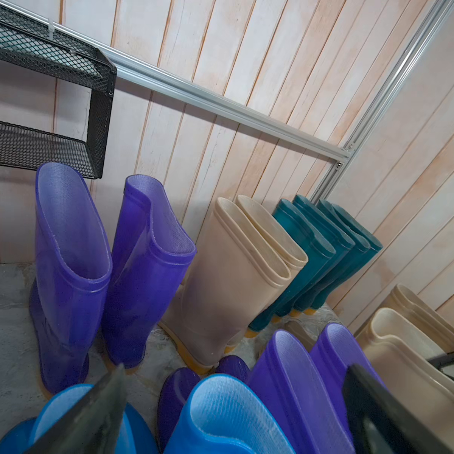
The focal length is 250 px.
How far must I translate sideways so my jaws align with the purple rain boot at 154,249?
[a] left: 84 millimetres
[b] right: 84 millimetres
[a]
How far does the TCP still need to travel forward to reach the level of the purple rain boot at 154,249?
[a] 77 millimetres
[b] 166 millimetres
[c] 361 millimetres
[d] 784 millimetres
[b]
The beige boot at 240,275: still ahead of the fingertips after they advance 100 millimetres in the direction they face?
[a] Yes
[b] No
[a]
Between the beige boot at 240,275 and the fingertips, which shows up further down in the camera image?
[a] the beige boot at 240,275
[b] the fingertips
[b]
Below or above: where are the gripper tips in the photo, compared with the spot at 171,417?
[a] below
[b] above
[b]
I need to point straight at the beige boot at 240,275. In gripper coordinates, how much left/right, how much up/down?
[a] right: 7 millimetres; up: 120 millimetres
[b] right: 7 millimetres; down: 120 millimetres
[b]
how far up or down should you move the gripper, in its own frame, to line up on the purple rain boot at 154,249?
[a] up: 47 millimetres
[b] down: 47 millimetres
[b]
